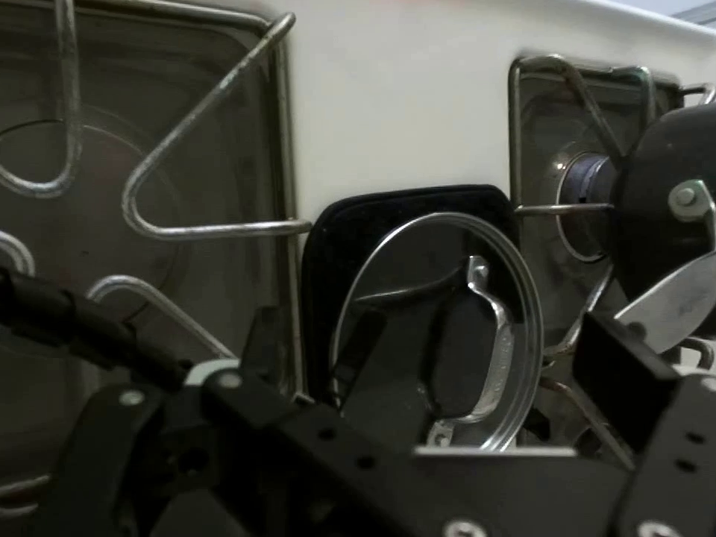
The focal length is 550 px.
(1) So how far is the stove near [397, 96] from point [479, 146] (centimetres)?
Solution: Just about 7.2 centimetres.
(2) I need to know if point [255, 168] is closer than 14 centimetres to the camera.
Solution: No
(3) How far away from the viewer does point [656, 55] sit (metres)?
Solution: Around 0.471 metres.
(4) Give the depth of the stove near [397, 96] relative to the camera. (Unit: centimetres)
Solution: Somewhere near 32.6 centimetres.
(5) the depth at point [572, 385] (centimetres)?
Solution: It's about 41.5 centimetres away.
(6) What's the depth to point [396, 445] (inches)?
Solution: The camera is 12.6 inches from point [396, 445].
